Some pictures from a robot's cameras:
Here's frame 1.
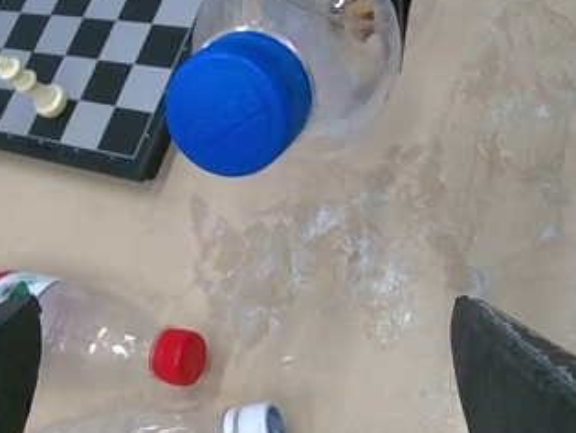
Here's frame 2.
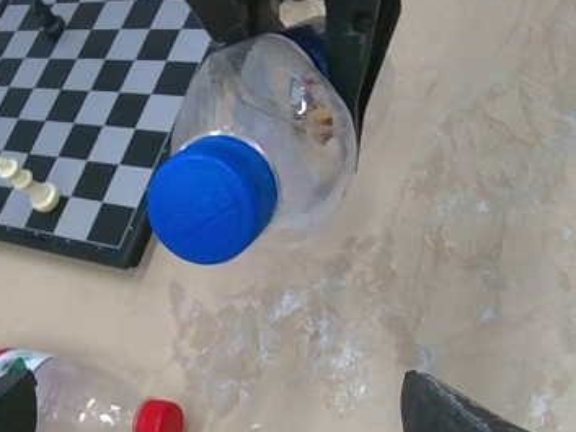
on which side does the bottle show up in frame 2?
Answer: left
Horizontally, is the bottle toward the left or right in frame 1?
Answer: left
